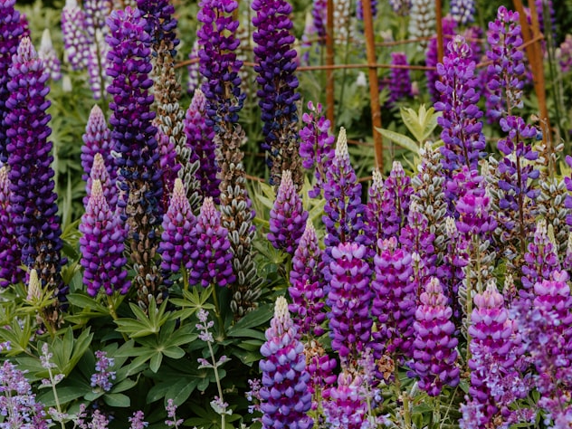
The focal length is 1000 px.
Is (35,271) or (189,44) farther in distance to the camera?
(189,44)

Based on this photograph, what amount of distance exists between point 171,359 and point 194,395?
0.18m

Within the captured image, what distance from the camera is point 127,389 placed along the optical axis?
2.92 m

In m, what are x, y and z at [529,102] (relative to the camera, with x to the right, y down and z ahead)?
(1.47, -0.68, 6.01)

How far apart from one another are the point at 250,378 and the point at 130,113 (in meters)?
0.88

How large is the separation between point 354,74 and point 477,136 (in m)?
3.21

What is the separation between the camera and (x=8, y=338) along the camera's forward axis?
2.93 meters

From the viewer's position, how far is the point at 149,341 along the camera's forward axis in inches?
113

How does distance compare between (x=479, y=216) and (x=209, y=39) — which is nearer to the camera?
(x=479, y=216)

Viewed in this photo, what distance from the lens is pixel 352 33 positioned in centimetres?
651

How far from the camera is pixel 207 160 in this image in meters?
3.32

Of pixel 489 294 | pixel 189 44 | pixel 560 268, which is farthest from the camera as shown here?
pixel 189 44

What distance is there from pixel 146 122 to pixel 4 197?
55 cm

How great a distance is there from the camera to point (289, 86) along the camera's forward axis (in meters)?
3.26

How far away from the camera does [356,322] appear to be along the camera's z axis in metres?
2.45

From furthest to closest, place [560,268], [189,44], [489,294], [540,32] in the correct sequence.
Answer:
[189,44], [540,32], [560,268], [489,294]

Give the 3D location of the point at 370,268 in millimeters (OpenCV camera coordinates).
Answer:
(237, 151, 2808)

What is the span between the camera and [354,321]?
2445 mm

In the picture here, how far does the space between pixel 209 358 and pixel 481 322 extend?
1045 millimetres

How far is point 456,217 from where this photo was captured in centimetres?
300

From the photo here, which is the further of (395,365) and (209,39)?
(209,39)

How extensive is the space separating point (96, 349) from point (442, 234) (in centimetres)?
110

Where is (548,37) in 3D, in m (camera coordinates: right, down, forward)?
(1.34, -0.90, 5.06)
